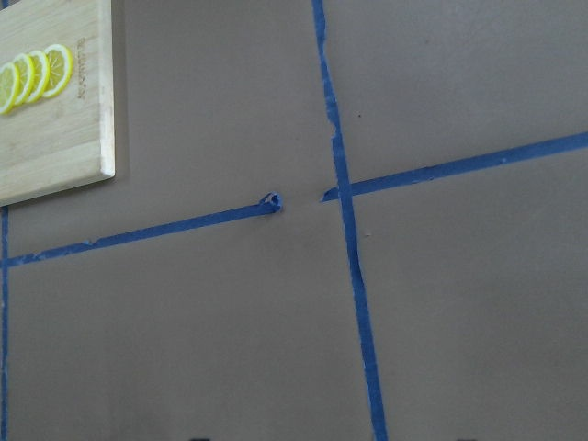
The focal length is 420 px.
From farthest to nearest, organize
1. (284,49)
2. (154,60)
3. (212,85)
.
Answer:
(154,60), (212,85), (284,49)

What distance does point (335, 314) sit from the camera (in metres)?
0.32

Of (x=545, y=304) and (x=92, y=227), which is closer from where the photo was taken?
(x=545, y=304)

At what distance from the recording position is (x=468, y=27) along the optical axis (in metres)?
0.31

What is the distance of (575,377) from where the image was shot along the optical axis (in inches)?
10.32

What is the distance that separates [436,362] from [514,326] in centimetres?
5.6

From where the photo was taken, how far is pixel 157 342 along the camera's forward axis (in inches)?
15.01

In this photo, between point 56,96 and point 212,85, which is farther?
point 56,96

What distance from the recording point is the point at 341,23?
13.94 inches

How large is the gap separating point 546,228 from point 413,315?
0.343ft

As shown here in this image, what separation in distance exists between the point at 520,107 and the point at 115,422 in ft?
1.39

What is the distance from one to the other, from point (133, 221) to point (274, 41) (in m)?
0.21

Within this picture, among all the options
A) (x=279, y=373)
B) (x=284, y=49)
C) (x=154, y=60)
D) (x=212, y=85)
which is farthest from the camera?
(x=154, y=60)

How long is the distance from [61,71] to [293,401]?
404 millimetres

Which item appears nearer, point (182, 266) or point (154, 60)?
point (182, 266)

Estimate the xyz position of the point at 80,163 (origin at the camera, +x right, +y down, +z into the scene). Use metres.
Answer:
(-0.214, -0.055, 0.423)

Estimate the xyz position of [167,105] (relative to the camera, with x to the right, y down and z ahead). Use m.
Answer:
(-0.124, -0.111, 0.412)

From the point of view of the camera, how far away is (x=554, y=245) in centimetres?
27.6

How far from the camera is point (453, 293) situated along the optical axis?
0.29 m

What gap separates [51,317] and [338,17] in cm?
39.9

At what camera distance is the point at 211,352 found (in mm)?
359

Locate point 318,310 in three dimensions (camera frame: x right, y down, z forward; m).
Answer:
(0.018, 0.071, 0.329)

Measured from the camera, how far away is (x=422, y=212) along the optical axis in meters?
0.31
